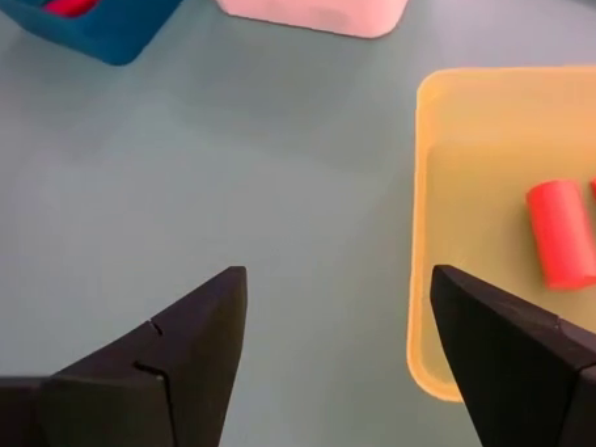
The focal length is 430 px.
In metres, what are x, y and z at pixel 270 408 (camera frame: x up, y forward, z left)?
(-0.116, 0.271, 0.017)

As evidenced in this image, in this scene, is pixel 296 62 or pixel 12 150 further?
pixel 12 150

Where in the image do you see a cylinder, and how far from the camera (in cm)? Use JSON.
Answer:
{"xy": [563, 232], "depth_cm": 24.6}

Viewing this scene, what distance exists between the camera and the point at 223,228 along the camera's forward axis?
0.326 m

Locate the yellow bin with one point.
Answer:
[425,219]

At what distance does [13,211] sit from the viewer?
378 millimetres

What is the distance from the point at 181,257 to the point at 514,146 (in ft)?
0.837

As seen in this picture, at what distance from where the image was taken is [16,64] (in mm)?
451

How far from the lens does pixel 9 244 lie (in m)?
0.366

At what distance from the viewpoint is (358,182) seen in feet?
1.036

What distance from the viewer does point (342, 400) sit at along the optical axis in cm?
26.3

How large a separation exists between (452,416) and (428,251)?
10.1 centimetres

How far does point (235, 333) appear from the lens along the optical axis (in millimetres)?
94

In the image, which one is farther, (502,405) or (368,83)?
(368,83)

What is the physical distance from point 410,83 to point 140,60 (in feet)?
0.839

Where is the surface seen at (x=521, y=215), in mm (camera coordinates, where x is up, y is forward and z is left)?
(5, 281, -149)

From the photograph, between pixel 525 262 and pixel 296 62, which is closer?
pixel 525 262

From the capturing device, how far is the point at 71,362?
12.34 inches

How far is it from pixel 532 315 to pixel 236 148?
29.8 cm
